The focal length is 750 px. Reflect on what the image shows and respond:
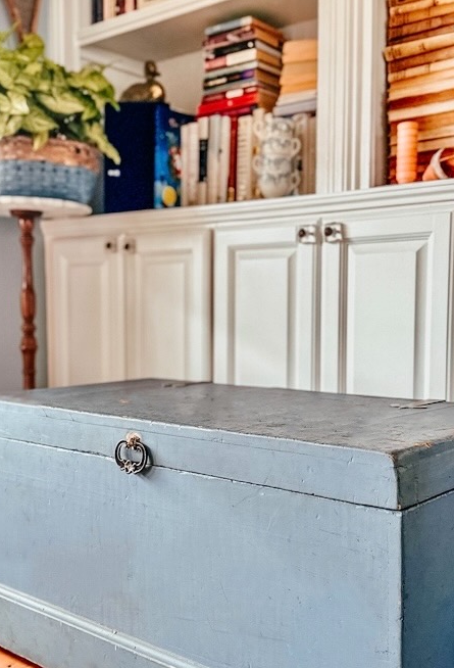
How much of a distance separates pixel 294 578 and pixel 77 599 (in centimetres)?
47

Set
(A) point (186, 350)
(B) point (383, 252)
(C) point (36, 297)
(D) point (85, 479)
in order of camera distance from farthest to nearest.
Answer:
(C) point (36, 297)
(A) point (186, 350)
(B) point (383, 252)
(D) point (85, 479)

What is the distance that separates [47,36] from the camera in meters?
2.26

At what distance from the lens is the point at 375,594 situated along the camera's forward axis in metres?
0.88

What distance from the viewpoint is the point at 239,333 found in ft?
5.77

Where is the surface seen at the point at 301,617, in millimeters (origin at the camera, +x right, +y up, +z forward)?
(96, -364, 953)

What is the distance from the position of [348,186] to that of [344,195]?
112mm

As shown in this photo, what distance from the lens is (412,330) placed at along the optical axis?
1460 millimetres

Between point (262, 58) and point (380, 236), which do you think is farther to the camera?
point (262, 58)

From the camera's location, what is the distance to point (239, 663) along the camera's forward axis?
102 centimetres

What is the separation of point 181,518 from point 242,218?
846mm

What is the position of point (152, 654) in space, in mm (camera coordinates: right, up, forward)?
(-112, -484, 1129)

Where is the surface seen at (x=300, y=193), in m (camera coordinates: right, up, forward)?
(0.18, 0.35, 1.87)

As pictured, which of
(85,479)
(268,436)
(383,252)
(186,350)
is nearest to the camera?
(268,436)

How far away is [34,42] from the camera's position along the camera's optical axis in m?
1.75

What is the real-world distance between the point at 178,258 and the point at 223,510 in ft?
3.10

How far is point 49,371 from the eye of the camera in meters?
2.24

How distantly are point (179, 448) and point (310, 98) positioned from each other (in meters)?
1.13

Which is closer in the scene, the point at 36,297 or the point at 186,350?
the point at 186,350

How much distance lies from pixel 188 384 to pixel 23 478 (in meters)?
0.40

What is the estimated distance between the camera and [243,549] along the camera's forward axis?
1.01m

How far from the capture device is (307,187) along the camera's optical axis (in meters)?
1.88

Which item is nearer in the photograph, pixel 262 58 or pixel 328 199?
pixel 328 199
